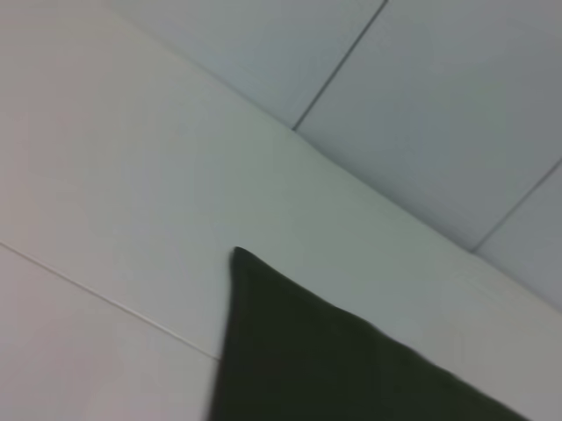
How far back from the lens is the white table located at (132,202)?
Answer: about 15.5 inches
How far back from the lens is the surface at (77,400)?
Answer: about 9.3 inches
How far back from the lens is the navy green shirt located at (333,360)?
Answer: about 14.9 inches
How far back from the lens is the surface at (291,261)?
Answer: about 18.6 inches
How far back from the lens is the surface at (255,271)?
Answer: about 15.9 inches
How far back from the lens is the surface at (342,208)?
Answer: about 26.9 inches
What's the depth of the surface at (380,88) in this frame?
Answer: about 31.8 inches
Check whether the distance from the camera to the surface at (118,74) is below 17 inches.
Answer: no
